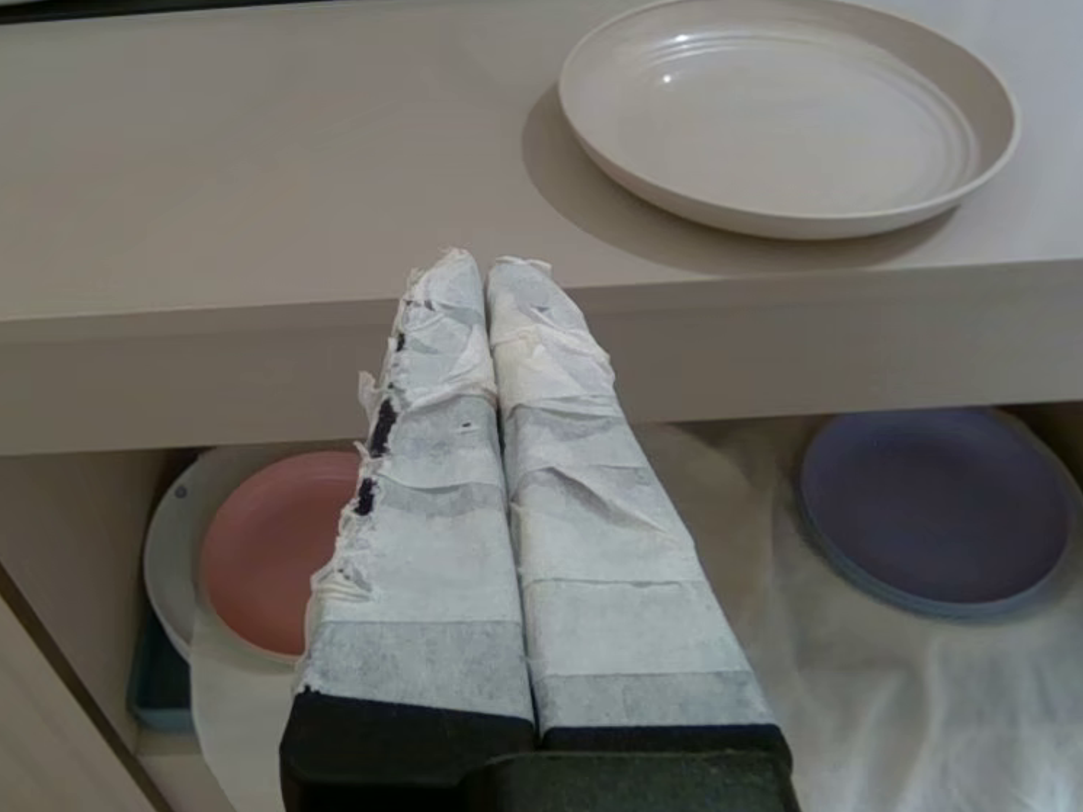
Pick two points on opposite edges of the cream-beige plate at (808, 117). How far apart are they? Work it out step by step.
Real size: about 19.7 cm
Edge pixels: (561, 97), (1016, 135)
Size in the image = sqrt((1016 - 561)^2 + (135 - 97)^2) = 457 px
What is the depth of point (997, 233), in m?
0.393
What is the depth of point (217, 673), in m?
0.724
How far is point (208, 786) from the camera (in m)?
0.792
